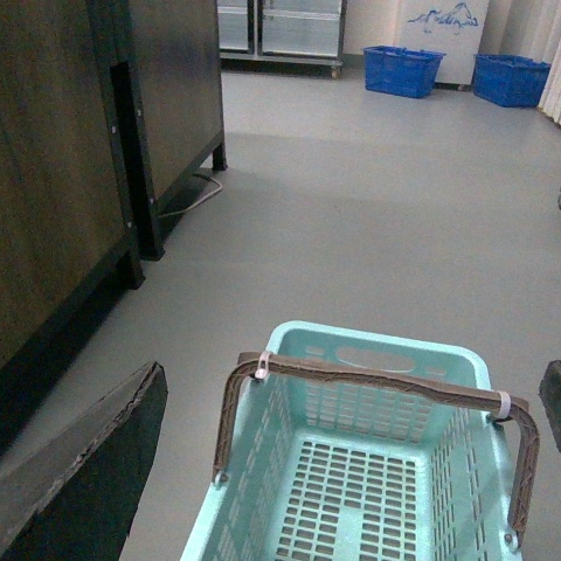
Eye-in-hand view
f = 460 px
Query: Which gripper-frame move puts the fingers right at the brown basket handle in centimetres? No need to be exact.
Result: right by 13 centimetres, then down by 22 centimetres, then forward by 21 centimetres
